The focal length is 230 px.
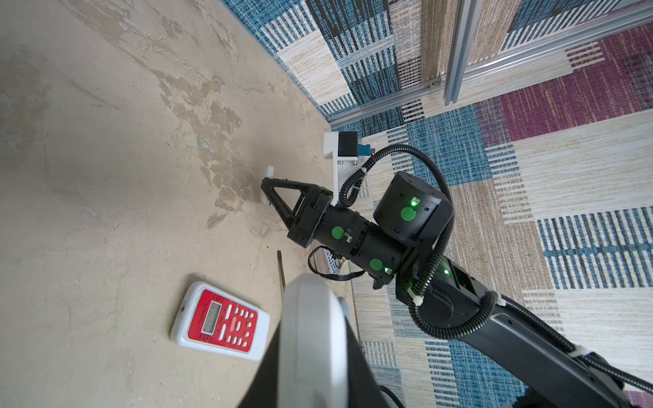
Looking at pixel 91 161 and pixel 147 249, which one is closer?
pixel 91 161

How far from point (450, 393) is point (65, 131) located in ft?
2.990

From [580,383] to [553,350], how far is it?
0.033 m

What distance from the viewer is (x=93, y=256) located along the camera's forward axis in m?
0.173

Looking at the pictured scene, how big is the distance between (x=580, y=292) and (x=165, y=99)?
89.4cm

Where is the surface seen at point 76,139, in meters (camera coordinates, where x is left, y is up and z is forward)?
(0.182, 0.041, 0.176)

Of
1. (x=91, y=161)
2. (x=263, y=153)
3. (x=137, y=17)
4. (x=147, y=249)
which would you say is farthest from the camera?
(x=263, y=153)

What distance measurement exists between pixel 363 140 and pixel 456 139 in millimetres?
285

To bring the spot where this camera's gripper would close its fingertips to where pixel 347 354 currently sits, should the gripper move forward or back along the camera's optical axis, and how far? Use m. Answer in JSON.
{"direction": "back", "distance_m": 0.025}

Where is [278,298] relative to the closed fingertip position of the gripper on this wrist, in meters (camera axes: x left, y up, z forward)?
(0.056, -0.103, 0.277)

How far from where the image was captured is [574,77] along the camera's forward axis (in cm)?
57.8

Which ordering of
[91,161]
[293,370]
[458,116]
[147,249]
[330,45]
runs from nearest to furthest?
[293,370] → [91,161] → [147,249] → [330,45] → [458,116]

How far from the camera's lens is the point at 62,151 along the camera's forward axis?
0.549ft

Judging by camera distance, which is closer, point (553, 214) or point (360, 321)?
point (553, 214)

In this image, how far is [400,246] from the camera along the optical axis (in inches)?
10.98

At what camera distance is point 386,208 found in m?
0.266

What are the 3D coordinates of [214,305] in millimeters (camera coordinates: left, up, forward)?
(105, -107, 241)

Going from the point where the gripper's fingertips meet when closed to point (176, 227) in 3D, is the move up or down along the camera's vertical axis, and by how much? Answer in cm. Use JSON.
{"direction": "up", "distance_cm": 2.2}

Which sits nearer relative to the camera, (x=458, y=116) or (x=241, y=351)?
(x=241, y=351)

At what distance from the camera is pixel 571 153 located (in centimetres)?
56.8

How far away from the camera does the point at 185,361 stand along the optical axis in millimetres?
221

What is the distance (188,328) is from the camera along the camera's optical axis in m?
0.213

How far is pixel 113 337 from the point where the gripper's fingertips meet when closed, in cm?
18.0

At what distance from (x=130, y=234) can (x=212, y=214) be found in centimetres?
9.0

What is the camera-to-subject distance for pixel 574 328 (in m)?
0.537

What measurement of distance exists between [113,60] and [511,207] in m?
0.833

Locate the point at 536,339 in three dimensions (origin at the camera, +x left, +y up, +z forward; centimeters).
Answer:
(-23.9, -14.3, 24.5)
